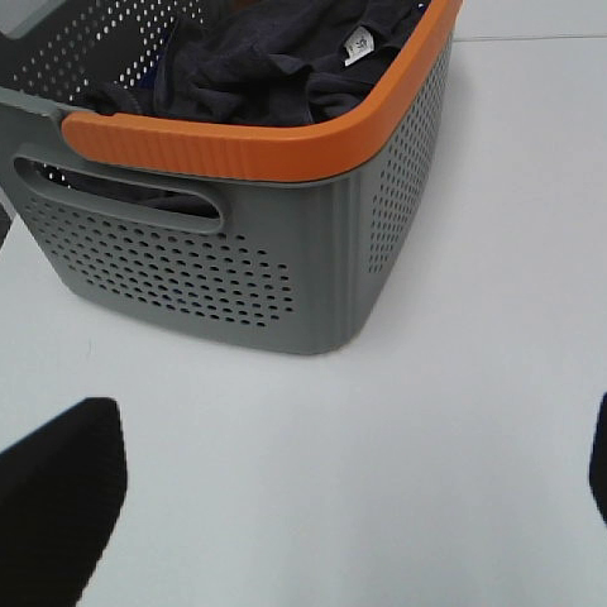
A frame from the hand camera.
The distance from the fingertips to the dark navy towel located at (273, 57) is 423mm.
